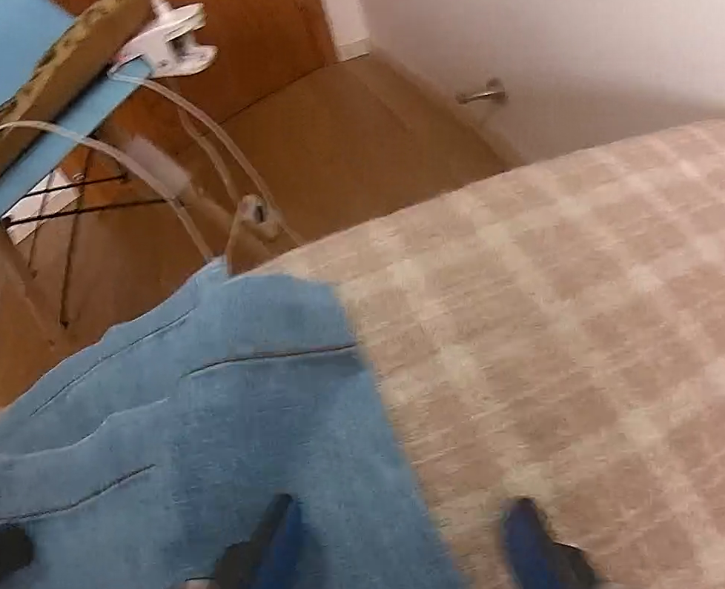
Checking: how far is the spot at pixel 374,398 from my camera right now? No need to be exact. 13 cm, roughly.
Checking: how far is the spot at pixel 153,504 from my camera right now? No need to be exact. 12 cm, roughly.
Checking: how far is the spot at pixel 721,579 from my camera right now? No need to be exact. 7 cm, roughly.
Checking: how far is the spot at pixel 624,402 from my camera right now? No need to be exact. 11 cm, roughly.
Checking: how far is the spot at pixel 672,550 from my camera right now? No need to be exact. 8 cm, roughly.
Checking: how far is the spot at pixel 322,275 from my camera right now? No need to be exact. 18 cm, roughly.
